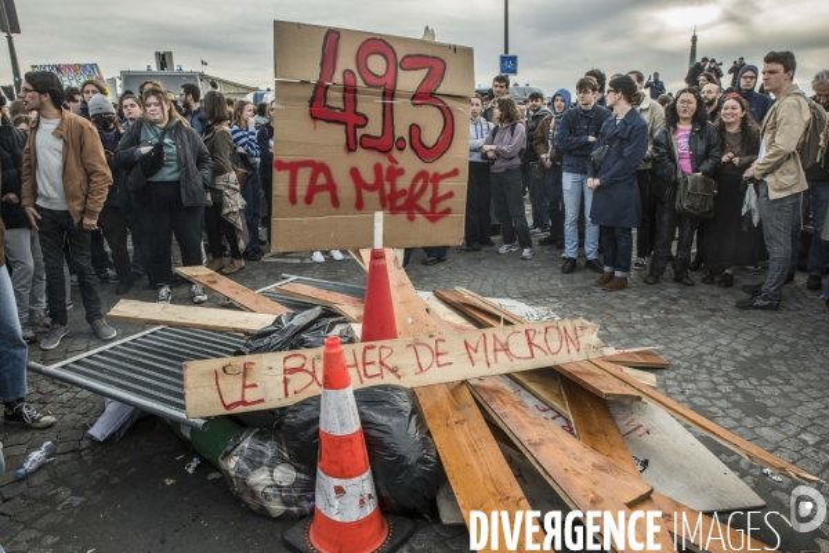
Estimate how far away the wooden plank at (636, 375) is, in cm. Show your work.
Edges: (617, 365), (656, 379)
Physical size ≈ 25.6 cm
Apparent size = √((656 - 617)² + (379 - 365)²) = 41 px
Focal length ≈ 570 px
Distance = focal length × physical size / apparent size = 570 × 25.6 / 41 = 355.9 cm
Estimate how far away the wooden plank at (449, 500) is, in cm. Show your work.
Edges: (445, 476), (463, 524)
Physical size ≈ 22.4 cm
Apparent size = √((463 - 445)² + (524 - 476)²) = 51 px
Distance = focal length × physical size / apparent size = 570 × 22.4 / 51 = 250.4 cm
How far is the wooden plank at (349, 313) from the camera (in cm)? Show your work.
Edges: (332, 307), (363, 310)
Physical size ≈ 21.3 cm
Apparent size = √((363 - 332)² + (310 - 307)²) = 31 px
Distance = focal length × physical size / apparent size = 570 × 21.3 / 31 = 391.6 cm
